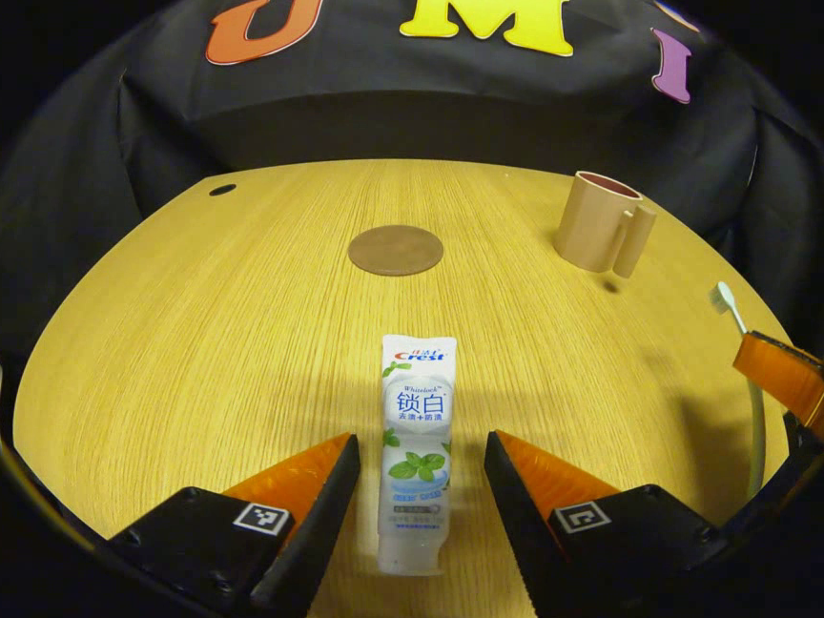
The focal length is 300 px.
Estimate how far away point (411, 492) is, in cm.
12.0
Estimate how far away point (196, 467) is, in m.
0.120
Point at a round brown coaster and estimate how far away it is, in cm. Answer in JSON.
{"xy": [393, 250], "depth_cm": 29.1}
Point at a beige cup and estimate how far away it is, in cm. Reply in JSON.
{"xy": [605, 218], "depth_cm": 23.7}
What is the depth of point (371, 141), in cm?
50.1
